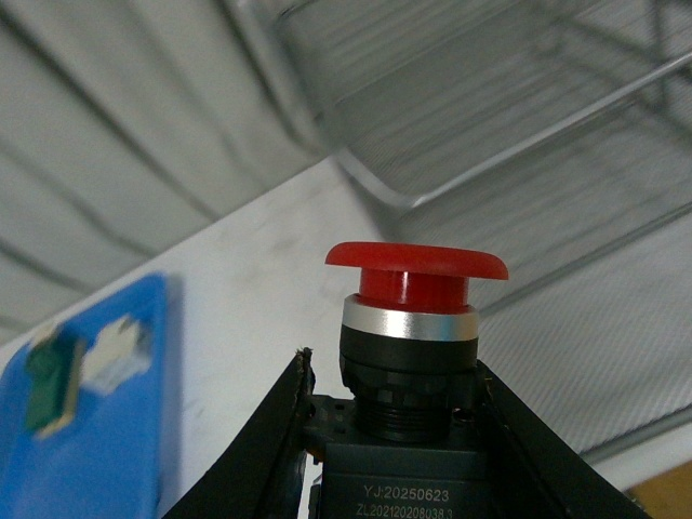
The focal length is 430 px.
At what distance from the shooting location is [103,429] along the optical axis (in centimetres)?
45.7

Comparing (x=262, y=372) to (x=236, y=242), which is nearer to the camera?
(x=262, y=372)

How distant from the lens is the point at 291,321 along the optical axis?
44.6 centimetres

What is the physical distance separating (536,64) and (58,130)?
528 mm

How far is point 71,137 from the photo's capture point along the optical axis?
1.475ft

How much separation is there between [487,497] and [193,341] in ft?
1.491

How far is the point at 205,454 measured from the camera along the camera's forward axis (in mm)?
393

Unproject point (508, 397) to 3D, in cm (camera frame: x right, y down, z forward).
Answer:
(3.1, 2.5, 8.1)

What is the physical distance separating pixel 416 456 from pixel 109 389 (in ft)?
1.635

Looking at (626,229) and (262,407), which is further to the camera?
(626,229)

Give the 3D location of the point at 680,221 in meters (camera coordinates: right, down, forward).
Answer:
(0.262, -0.035, 0.335)

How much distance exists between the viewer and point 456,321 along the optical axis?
81 mm

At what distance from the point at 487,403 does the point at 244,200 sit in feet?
1.781

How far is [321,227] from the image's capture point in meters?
0.508

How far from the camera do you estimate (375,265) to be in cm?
8.1

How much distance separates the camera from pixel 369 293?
0.087 metres

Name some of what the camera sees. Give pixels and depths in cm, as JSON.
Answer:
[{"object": "white block", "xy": [117, 349], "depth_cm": 46.2}, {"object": "green-topped block", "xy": [49, 373], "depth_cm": 49.1}, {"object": "button", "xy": [408, 358], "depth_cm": 7.8}, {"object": "blue plastic tray", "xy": [92, 410], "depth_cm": 47.8}]
